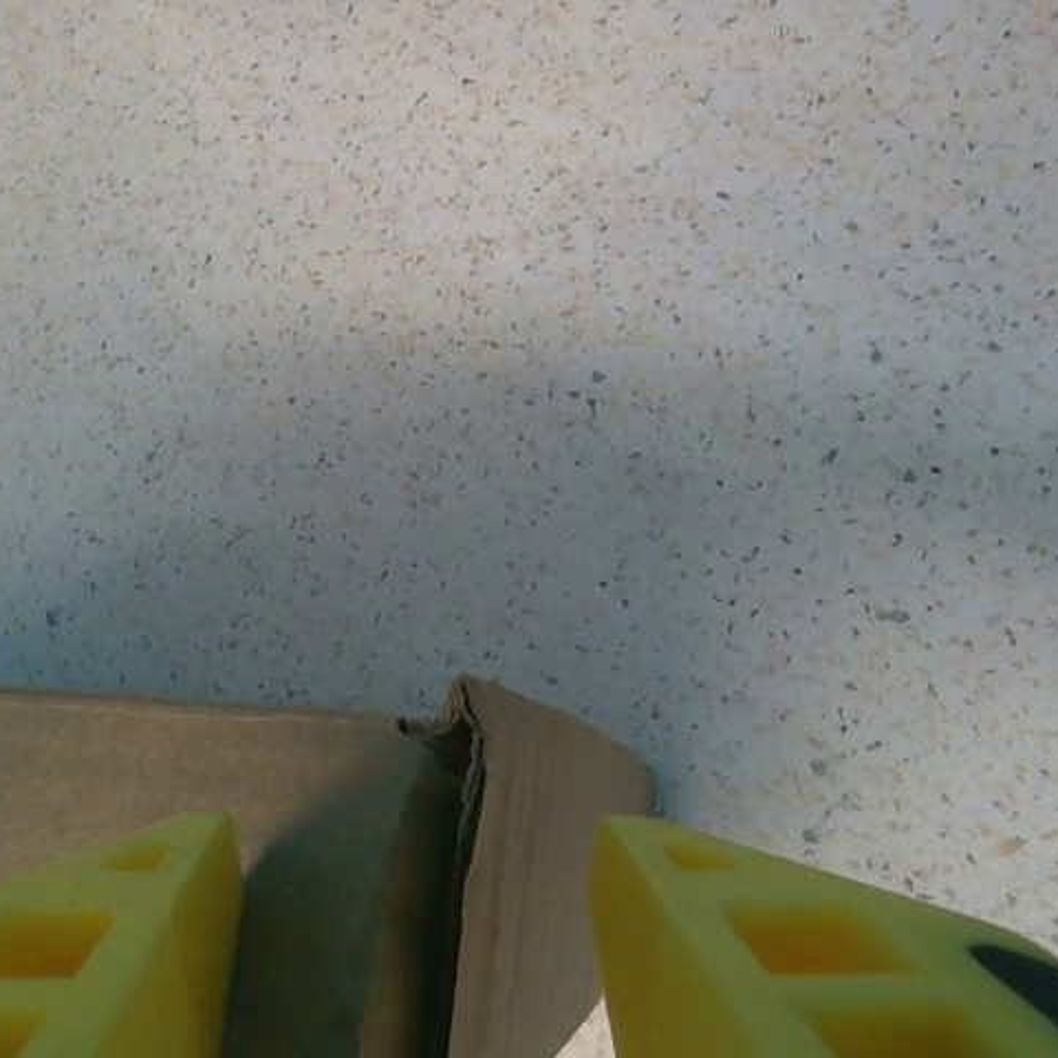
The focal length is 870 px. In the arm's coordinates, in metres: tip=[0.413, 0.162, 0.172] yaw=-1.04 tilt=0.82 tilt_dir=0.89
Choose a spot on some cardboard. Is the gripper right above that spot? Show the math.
Cardboard: at (415, 849)
Going straight down, the gripper lands at: (415, 858)
Gap right in the picture ~ 0.000 m
Gap up in the picture ~ 0.001 m
Picture right, in the arm's axes = (cos(yaw), sin(yaw)) = (cos(-1.04), sin(-1.04)) = (0.506, -0.862)
Picture up, in the arm's axes = (-sin(yaw), cos(yaw)) = (0.862, 0.506)
Move = gap right * picture right + gap up * picture up = 0.000 * (0.506, -0.862) + 0.001 * (0.862, 0.506) = (0.001, 0.001) m
New position = tip + move = (0.413, 0.162) + (0.001, 0.001) = (0.414, 0.163) m
Distance to move = sqrt(0.001**2 + 0.001**2) = 0.001 m
Lined up (within 0.02 m)? 0.001 < 0.02, so yes
